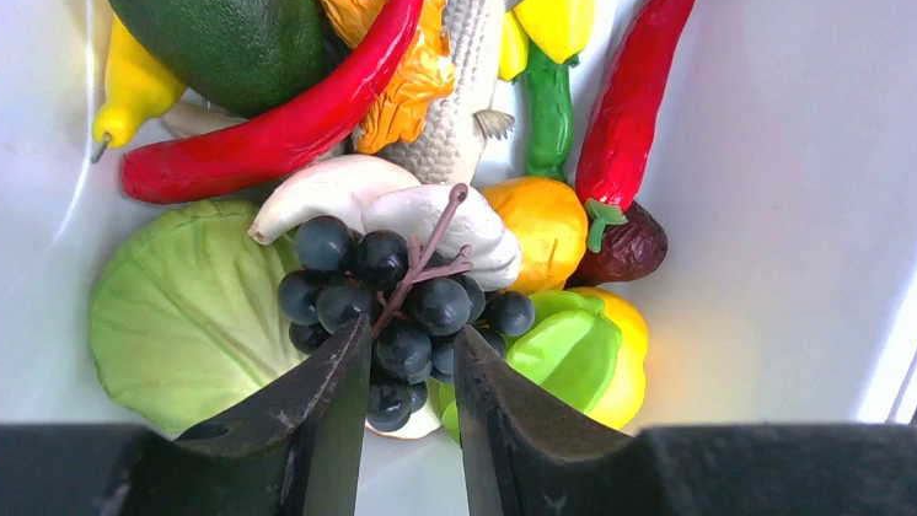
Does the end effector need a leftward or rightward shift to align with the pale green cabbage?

left

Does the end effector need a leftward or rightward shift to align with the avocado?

left

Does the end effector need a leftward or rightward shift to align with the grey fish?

right

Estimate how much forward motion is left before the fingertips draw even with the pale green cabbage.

approximately 23 mm

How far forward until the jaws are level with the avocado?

approximately 84 mm

